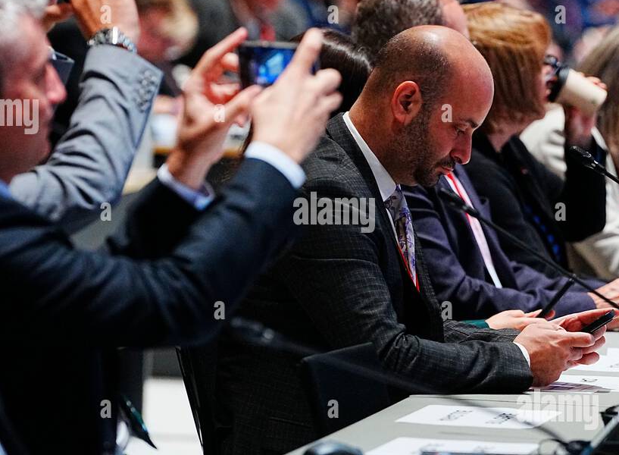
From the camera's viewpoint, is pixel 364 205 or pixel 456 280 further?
pixel 456 280

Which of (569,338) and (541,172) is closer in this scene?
(569,338)

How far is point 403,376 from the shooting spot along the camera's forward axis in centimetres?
237

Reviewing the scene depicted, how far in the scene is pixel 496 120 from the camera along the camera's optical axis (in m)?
3.37

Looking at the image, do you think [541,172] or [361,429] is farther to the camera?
[541,172]

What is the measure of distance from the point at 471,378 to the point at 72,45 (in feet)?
11.3

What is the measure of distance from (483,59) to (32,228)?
1.17m

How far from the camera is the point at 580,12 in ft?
33.4

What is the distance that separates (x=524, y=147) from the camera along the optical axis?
11.9ft

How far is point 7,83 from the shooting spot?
1752 mm

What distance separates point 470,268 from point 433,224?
0.23 m

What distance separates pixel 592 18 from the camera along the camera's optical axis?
9910 millimetres

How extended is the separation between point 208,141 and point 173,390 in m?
3.65

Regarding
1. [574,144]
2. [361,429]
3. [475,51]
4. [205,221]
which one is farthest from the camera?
[574,144]

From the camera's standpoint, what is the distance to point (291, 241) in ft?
6.12

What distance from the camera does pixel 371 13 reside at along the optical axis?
317 centimetres

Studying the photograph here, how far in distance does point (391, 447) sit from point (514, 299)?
111 cm

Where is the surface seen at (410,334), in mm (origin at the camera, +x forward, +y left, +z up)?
(2506, -182, -192)

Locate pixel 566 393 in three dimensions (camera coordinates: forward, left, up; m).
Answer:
(2.43, -0.45, -0.29)

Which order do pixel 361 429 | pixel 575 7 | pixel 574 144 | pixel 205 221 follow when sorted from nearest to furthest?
pixel 205 221 < pixel 361 429 < pixel 574 144 < pixel 575 7

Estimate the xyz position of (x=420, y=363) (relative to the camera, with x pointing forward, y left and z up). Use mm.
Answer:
(2369, -190, -232)

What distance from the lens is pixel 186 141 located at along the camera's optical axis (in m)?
1.74

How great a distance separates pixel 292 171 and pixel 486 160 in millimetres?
1737
